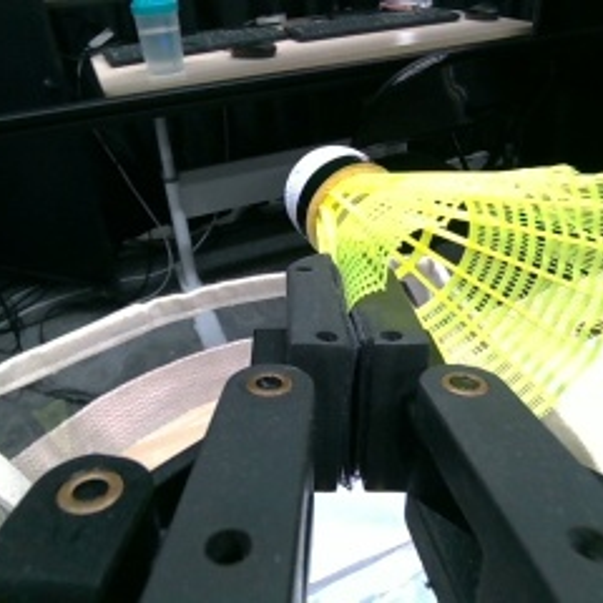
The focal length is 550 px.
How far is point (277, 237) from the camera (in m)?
2.054
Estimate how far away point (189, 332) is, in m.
0.225
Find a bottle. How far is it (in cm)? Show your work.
Location: (159, 38)
Opposite edges: (138, 39), (180, 33)
Span in the image = √((180 - 138)² + (39 - 33)²) = 42 px
True span ≈ 8.7 cm
Depth = focal length × true span / span in the image = 550 × 8.7 / 42 = 113.9 cm
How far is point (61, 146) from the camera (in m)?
1.453
